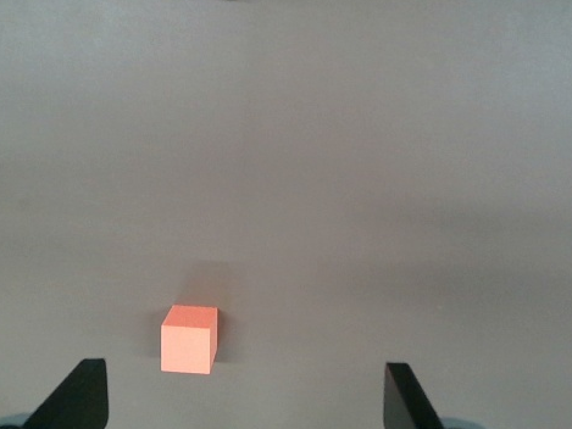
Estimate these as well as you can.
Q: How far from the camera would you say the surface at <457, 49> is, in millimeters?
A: 546mm.
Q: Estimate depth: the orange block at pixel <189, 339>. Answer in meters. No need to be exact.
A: 0.58m.
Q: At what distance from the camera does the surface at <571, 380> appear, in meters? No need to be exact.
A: 0.66m.
